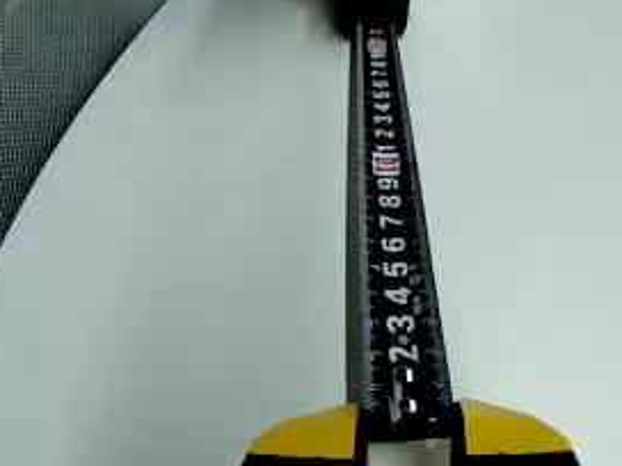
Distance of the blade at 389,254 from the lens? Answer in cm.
16 centimeters.

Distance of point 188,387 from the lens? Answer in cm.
15 centimeters.

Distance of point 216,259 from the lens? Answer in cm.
18 centimeters.

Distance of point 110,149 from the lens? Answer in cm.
24 centimeters.

